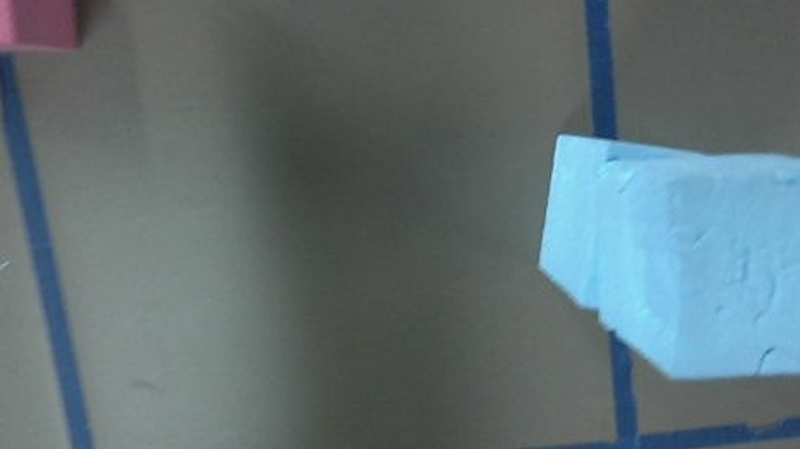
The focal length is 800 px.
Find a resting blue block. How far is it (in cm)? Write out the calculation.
Position in the image: (721, 261)
Opposite edges: (698, 377), (717, 157)
Apparent span = √((717 − 698)² + (377 − 157)²) = 221 px
Physical span ≈ 7.0 cm
Distance from the camera = focal length × physical span ÷ apparent span = 800 × 7.0 ÷ 221 = 25.3 cm
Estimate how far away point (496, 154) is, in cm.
37.3
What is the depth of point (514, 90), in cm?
36.8
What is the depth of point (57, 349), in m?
0.383
